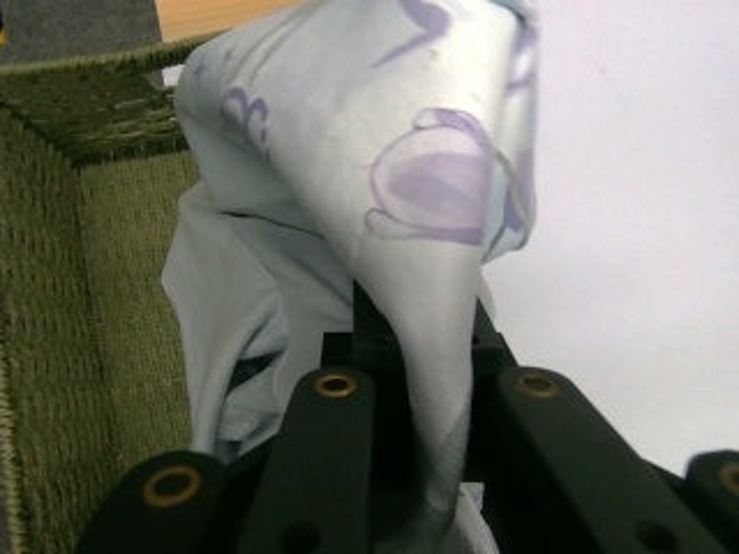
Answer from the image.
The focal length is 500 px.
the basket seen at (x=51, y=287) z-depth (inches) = 12.4
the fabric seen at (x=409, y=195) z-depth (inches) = 3.3
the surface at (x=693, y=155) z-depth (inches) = 16.2
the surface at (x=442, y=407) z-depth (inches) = 3.1
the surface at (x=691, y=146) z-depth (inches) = 16.2
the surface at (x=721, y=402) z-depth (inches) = 15.3
